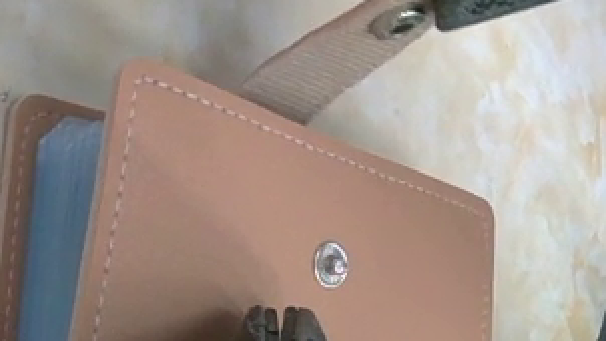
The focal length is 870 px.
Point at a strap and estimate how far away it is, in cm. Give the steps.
Location: (332, 57)
Edges: (331, 20), (371, 73)
Apparent span = √((371 - 331)² + (73 - 20)²) = 66 px
True span ≈ 1.3 cm
Depth = focal length · true span / apparent span = 870 · 1.3 / 66 = 17.1 cm
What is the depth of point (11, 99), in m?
0.15
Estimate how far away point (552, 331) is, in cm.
27.6
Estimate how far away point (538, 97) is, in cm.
28.8
